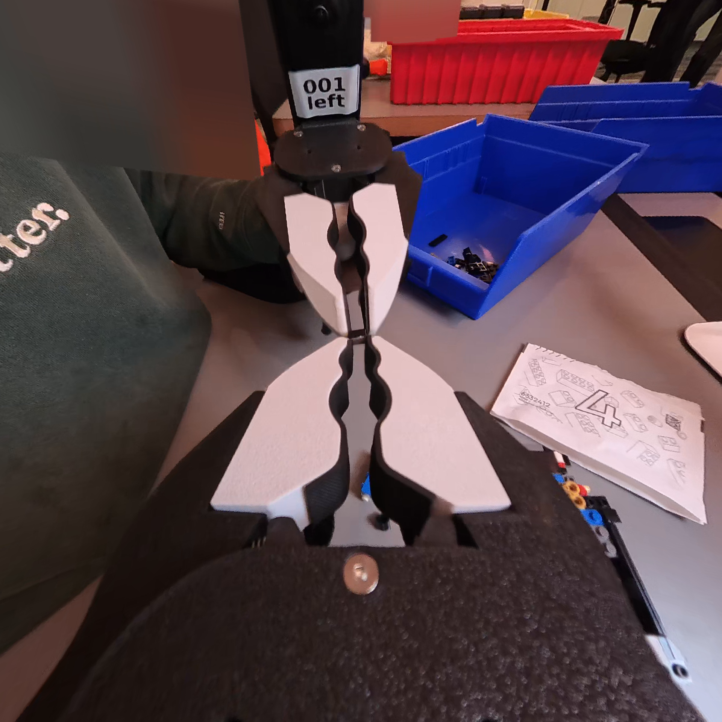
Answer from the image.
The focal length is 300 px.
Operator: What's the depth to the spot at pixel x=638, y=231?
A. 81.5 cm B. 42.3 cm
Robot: B.
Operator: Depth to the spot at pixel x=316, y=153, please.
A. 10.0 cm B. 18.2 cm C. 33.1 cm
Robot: B.
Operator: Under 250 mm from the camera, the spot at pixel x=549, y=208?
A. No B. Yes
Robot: A.
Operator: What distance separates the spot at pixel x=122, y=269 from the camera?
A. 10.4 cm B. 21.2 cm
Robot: B.
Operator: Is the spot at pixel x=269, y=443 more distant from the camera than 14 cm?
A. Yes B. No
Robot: B.
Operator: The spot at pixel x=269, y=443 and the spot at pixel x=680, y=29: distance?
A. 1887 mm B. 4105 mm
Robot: B.
